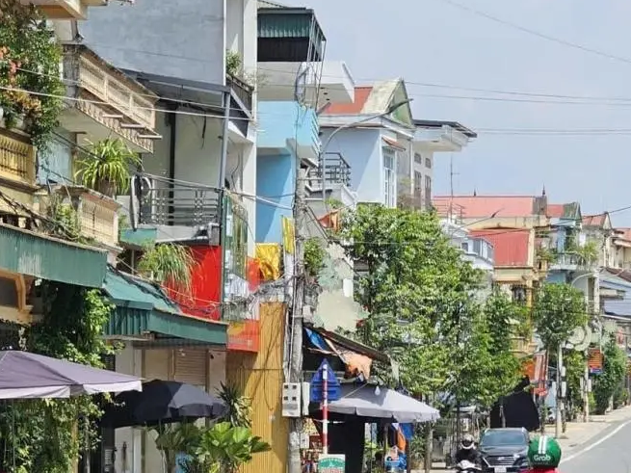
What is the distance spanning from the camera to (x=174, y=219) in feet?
156

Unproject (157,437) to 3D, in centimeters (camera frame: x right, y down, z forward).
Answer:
(-325, 416, 4164)

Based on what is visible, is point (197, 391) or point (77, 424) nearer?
point (77, 424)

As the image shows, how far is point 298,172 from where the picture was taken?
46354mm

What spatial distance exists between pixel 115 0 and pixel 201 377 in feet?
36.4

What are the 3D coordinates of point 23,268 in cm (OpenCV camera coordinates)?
(-408, 45, 2856)

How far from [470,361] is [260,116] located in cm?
2003

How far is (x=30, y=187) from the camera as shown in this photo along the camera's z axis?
100 ft

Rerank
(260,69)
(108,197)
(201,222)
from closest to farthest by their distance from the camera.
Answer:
(108,197), (201,222), (260,69)

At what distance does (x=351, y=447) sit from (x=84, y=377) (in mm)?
23650

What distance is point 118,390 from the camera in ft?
90.3

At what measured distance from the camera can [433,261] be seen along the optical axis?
6948cm

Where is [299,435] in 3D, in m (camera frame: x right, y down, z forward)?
(-0.38, 4.63, 46.61)

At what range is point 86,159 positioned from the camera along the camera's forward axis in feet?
121

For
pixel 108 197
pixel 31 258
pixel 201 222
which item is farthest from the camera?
pixel 201 222

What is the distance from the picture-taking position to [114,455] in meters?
42.7

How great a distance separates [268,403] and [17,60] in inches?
753

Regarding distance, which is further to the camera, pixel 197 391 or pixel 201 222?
pixel 201 222

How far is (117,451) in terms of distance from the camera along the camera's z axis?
43.3 m

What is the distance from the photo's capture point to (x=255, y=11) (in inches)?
2131

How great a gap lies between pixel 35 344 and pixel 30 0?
625 centimetres

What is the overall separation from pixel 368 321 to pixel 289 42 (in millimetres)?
12253

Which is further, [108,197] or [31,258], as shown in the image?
[108,197]
